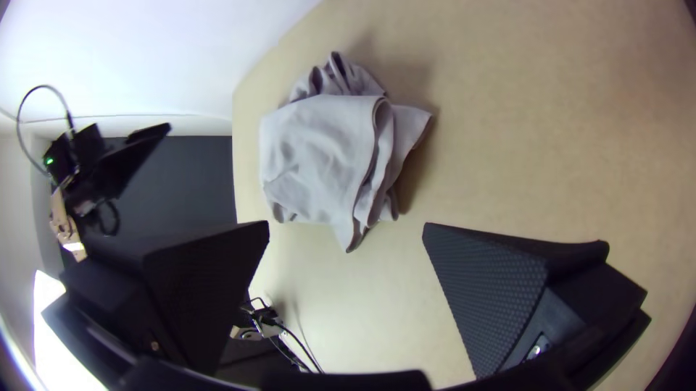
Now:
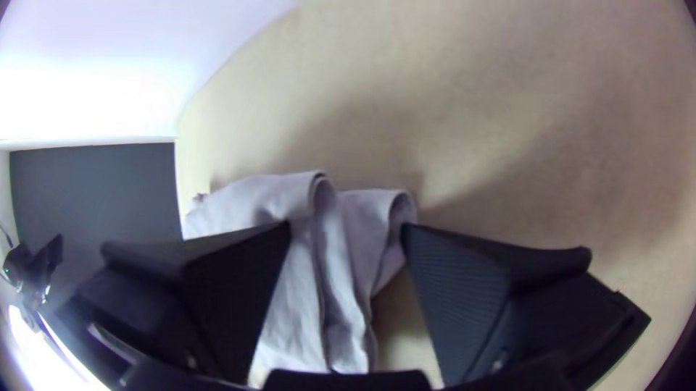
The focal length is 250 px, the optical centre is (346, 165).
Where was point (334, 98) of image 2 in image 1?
[369, 16]
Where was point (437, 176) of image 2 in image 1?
[411, 24]
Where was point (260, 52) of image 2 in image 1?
[326, 11]
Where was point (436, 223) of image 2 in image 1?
[414, 41]
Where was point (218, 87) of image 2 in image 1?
[292, 42]
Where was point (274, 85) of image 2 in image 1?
[337, 23]
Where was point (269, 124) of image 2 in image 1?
[334, 41]
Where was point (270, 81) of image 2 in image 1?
[334, 22]
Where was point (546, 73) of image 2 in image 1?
out of view
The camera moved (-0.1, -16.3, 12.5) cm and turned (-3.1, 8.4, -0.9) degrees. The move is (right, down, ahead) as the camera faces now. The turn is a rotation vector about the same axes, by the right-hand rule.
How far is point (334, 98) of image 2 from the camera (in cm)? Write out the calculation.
In image 1: (369, 16)
Lens distortion: too large to triangulate
Depth by eye: about 13.6 cm
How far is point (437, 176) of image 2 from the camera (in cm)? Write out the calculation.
In image 1: (411, 24)
Lens distortion: too large to triangulate
Depth by eye: about 9.9 cm
